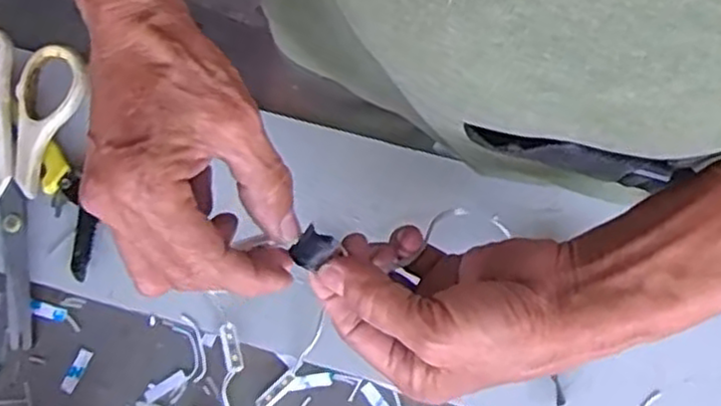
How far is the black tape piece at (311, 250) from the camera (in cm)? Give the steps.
Edges: (329, 235), (302, 267)
Real size: about 2.0 cm
Apparent size = sqrt((329 - 302)^2 + (267 - 235)^2) = 42 px
Focal length: about 730 px
Depth = focal length * real size / apparent size = 730 * 2.0 / 42 = 34.8 cm
